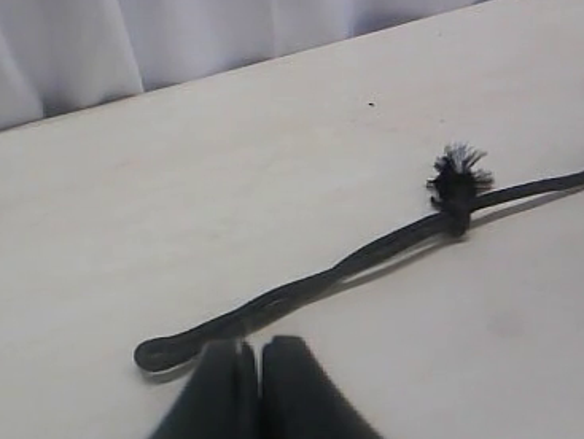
Operator: Which of the point at column 486, row 186 and the point at column 400, row 97 is at the front, depth-wise?
Robot: The point at column 486, row 186
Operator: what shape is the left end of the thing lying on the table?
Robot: A narrow, rounded loop
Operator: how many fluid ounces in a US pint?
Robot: There are 16 US fluid ounces in a US pint.
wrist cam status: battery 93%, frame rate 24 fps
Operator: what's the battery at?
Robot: 93%
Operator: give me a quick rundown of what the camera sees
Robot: A black cord lies across a pale, mostly bare surface, with a knot and a frayed tuft partway along and a loop at its left end. It runs out of view on the right. Dark gripper fingers show at the bottom, and a light pleated curtain hangs behind.
Operator: Work out how far the knot at column 457, row 180 is from the camera's viewpoint. Use inches.
Robot: Roughly 18.1 inches
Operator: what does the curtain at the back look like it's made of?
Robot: Pale, pleated fabric
Operator: Can you tell how far the point at column 139, row 126 is from the camera? Use inches.
Robot: Roughly 23.3 inches
